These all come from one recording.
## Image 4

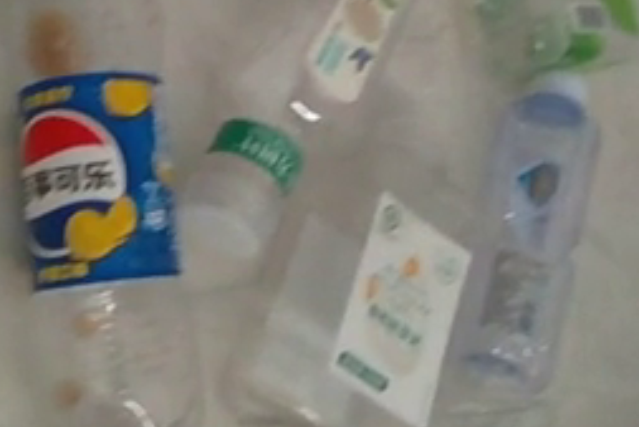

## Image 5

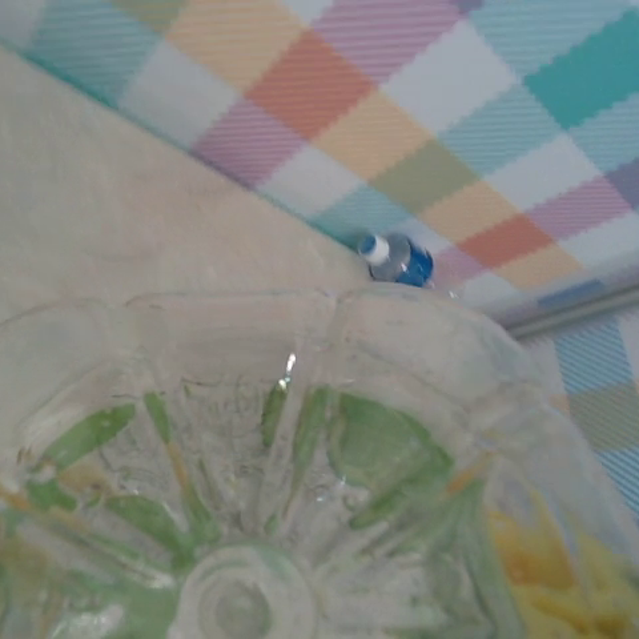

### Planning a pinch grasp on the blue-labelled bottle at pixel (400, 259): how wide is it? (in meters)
0.065m.

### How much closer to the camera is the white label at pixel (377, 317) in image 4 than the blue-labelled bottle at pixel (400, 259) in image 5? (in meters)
0.207m.

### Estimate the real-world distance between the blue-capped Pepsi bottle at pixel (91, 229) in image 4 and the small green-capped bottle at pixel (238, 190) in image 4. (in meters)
0.076m.

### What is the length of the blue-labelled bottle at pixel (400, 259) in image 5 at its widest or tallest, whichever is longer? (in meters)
0.096m.

